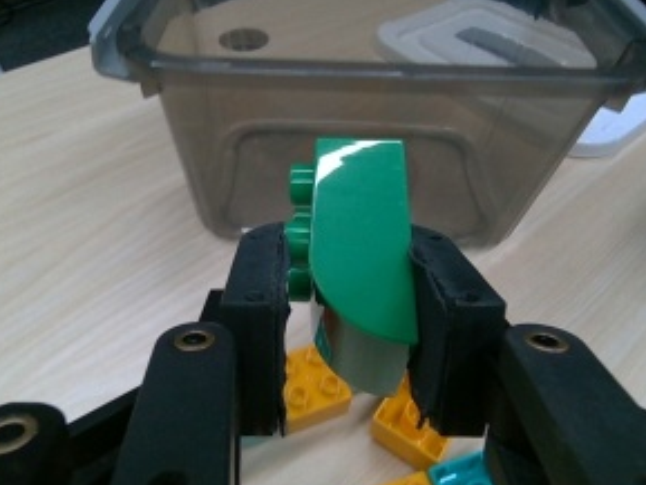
[INFO] point 557,220 depth value: 33.0 cm
[INFO] measured depth of point 582,233: 32.3 cm
[INFO] point 150,331 depth value: 25.7 cm
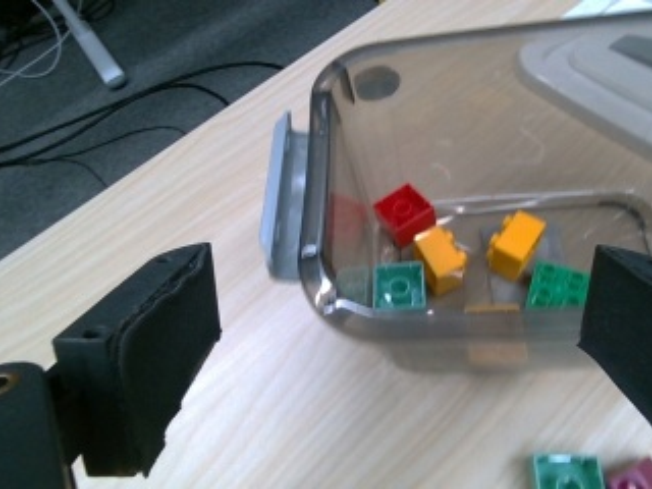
[INFO] point 398,243 depth value: 30.3 cm
[INFO] measured depth of point 159,106: 144.3 cm
[INFO] point 608,133 depth value: 27.6 cm
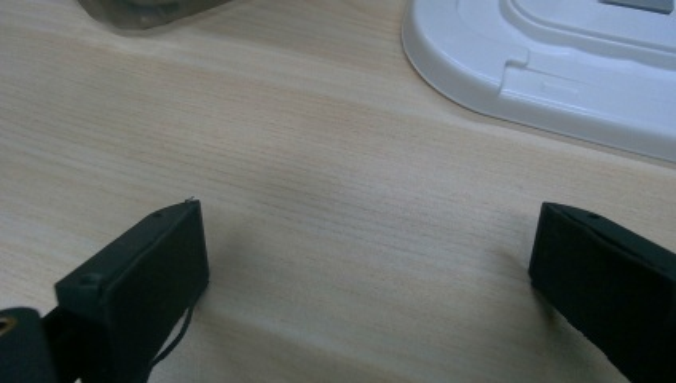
[INFO] point 375,130 depth value: 12.1 cm
[INFO] measured depth of point 654,232: 10.3 cm
[INFO] point 137,192 depth value: 10.9 cm
